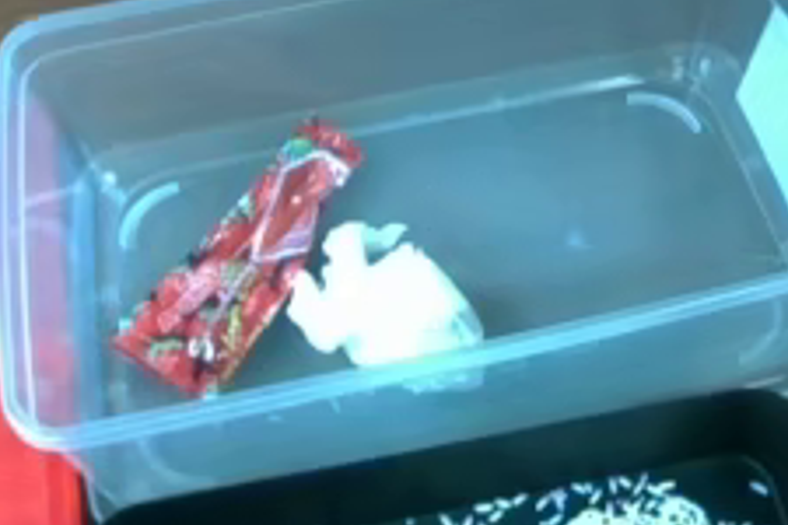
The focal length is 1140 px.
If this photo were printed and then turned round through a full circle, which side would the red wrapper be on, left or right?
left
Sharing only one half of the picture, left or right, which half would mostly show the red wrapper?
left
